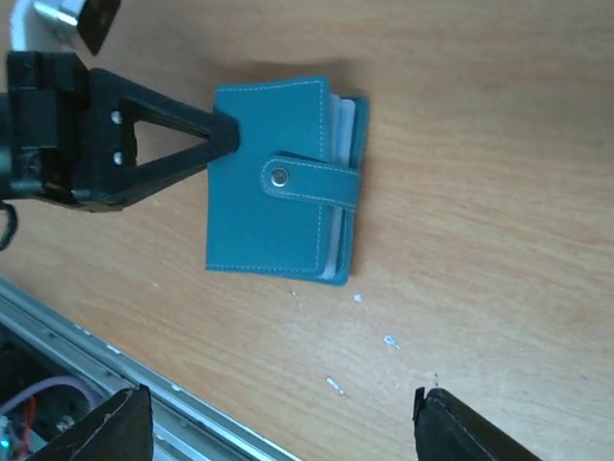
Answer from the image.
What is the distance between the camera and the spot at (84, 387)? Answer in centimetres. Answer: 37 centimetres.
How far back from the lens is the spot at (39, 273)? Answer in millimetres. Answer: 409 millimetres.
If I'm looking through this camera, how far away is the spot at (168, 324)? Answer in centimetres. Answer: 34 centimetres.
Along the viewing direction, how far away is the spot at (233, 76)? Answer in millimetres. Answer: 300 millimetres.
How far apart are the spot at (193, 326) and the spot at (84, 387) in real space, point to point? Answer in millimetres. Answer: 130 millimetres.
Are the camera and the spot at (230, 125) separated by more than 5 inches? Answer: Yes.
